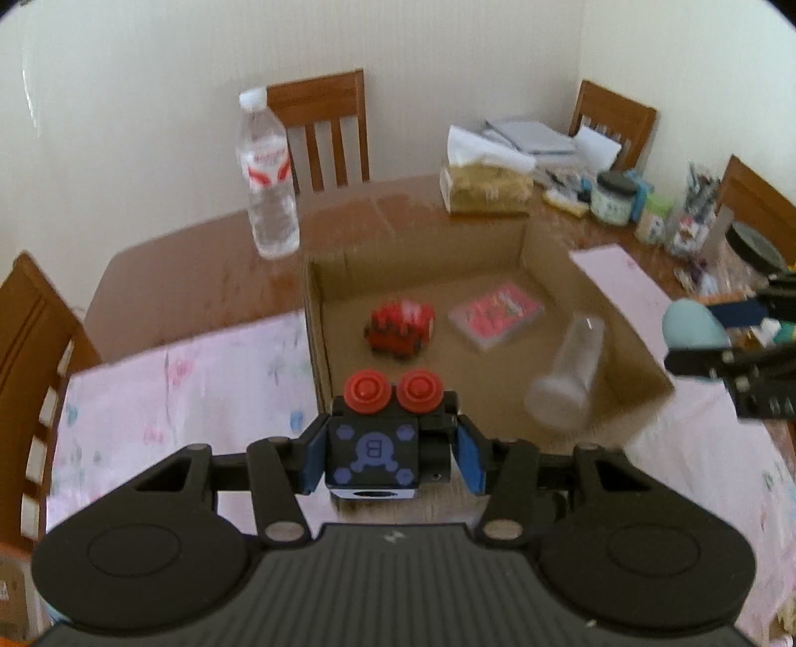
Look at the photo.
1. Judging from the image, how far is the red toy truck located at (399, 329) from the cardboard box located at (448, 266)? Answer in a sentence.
The direct distance between the red toy truck located at (399, 329) and the cardboard box located at (448, 266) works out to 11.9 centimetres.
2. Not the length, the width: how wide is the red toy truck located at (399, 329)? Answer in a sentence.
The red toy truck located at (399, 329) is approximately 5.5 centimetres in width.
